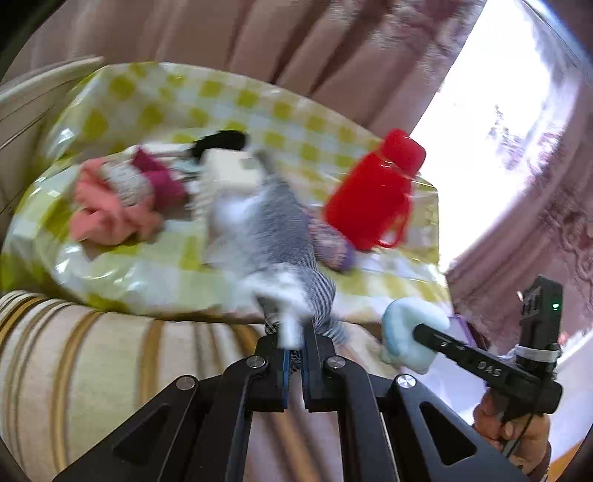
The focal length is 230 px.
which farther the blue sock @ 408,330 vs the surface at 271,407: the blue sock @ 408,330
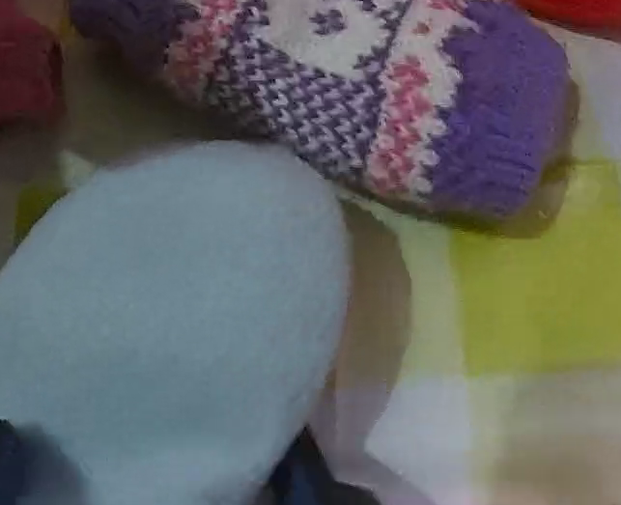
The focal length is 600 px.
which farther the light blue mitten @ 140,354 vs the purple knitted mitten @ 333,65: the purple knitted mitten
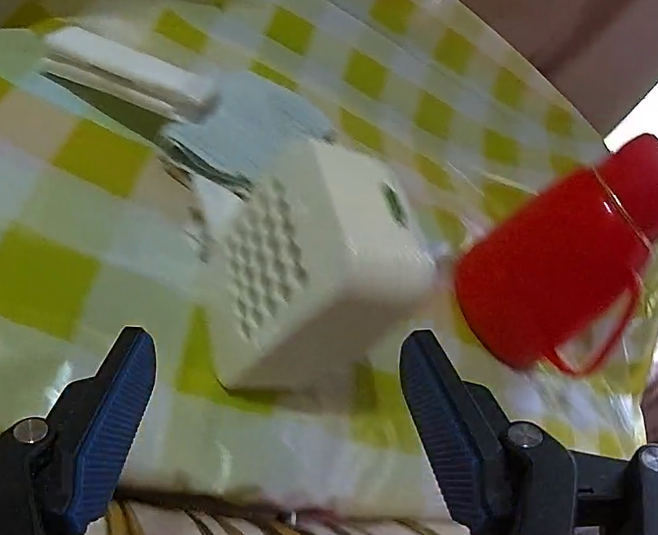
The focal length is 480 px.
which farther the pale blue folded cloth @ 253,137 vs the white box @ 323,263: the pale blue folded cloth
